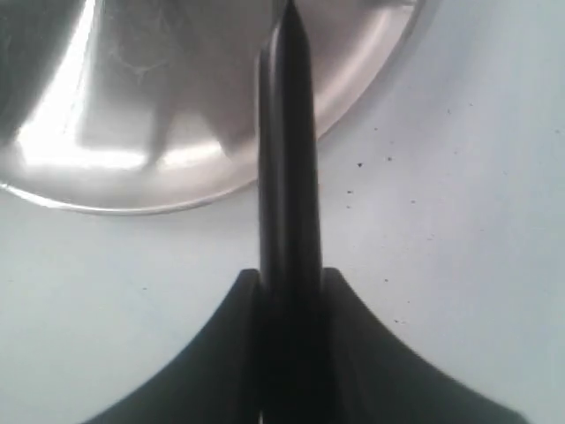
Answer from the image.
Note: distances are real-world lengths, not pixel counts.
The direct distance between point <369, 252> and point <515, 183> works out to 7.3 centimeters.
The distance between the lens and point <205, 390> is 6.7 centimeters.
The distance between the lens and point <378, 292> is 21.1 centimeters.
